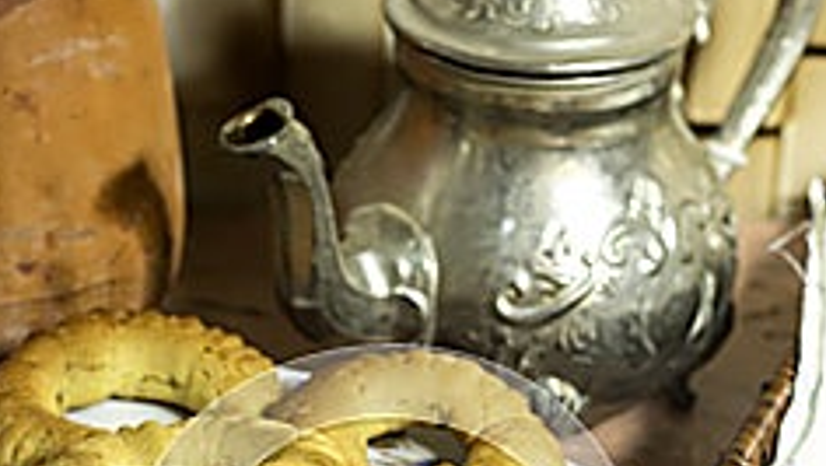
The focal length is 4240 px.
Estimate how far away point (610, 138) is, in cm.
115.2
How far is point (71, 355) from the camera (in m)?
1.14
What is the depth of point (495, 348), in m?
1.16
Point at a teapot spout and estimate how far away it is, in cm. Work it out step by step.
Pixel: (330, 254)
Edges: (243, 113), (411, 341)
Size in the image = √((411 − 243)² + (341 − 113)²) = 283 px
Real size ≈ 7.7 cm
Depth = focal length × real size / size in the image = 4240 × 7.7 / 283 = 115.4 cm
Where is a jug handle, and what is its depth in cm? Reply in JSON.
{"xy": [789, 12], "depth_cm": 121.9}
